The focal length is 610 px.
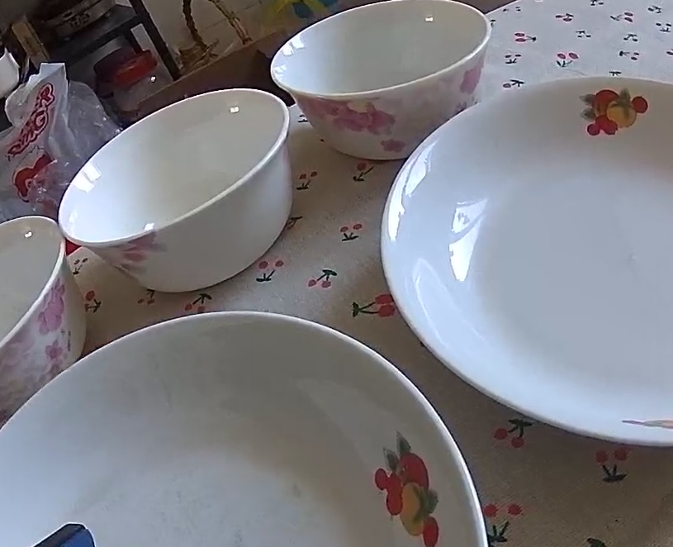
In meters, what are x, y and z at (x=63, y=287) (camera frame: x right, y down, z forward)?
(-0.112, 0.003, 0.238)

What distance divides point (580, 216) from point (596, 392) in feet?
0.283

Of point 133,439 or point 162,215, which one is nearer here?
point 133,439

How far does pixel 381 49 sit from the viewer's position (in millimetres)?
325

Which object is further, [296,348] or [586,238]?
[586,238]

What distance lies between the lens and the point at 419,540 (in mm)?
123

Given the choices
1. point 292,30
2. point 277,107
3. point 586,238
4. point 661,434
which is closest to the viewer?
point 661,434

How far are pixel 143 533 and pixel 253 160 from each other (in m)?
0.182

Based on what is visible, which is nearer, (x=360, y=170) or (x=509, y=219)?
(x=509, y=219)

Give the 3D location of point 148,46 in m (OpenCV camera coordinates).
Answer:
(-0.472, -0.617, 1.501)

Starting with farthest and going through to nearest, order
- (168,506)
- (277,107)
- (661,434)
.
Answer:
(277,107) → (168,506) → (661,434)

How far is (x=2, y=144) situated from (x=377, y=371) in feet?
3.942

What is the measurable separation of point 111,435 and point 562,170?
0.213 m

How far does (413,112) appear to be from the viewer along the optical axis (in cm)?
26.2

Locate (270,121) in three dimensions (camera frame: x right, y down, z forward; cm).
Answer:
(-2.8, -6.9, 27.1)

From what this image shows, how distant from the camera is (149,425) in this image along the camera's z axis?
0.177 m

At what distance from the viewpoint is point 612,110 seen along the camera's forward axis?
25.4 centimetres

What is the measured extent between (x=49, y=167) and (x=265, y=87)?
456mm

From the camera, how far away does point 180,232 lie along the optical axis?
228 mm

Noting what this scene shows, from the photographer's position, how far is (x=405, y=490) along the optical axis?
0.133m

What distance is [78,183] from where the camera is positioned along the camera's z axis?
0.920 feet

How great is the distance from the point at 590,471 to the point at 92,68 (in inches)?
63.01

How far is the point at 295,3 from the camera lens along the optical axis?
124.0 cm
